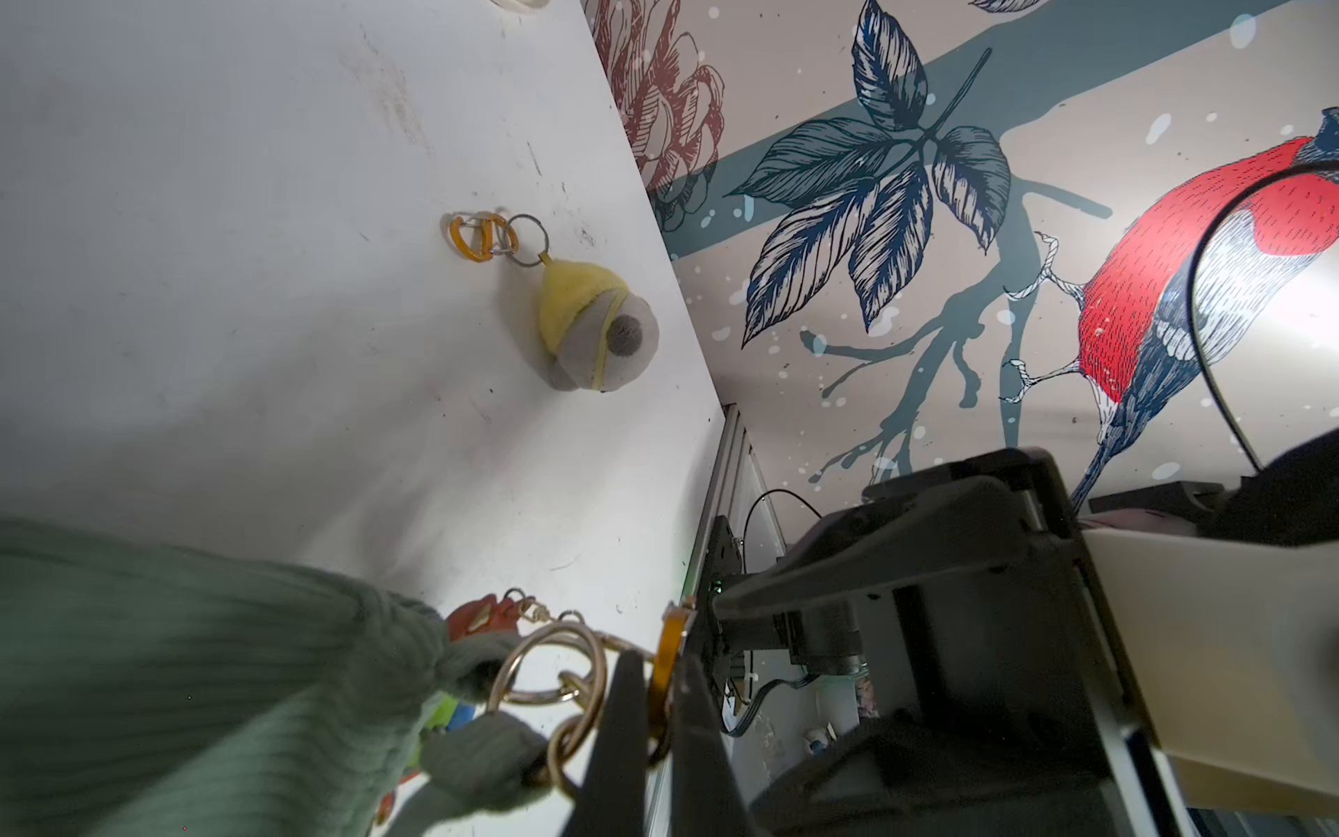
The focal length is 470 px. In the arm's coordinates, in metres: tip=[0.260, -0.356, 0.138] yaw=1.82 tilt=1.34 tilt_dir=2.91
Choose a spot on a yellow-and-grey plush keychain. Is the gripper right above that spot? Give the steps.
Yellow-and-grey plush keychain: pixel (594, 333)
Spot straight below the gripper: (297, 695)
Offset right in the image ≈ 0.068 m
Offset up in the image ≈ 0.169 m
Image right, in the arm's axes = (cos(yaw), sin(yaw)) = (cos(1.82), sin(1.82)) = (-0.247, 0.969)
Image up, in the arm's axes = (-sin(yaw), cos(yaw)) = (-0.969, -0.247)
Move = offset right · image right + offset up · image up = 0.068 · (-0.247, 0.969) + 0.169 · (-0.969, -0.247) = (-0.181, 0.024) m
Target = tip + move = (0.260, -0.356) + (-0.181, 0.024) = (0.079, -0.332) m
Length of the move = √((-0.181)² + 0.024²) = 0.183 m
Lined up (within 0.02 m)? 0.183 ≥ 0.02, so no
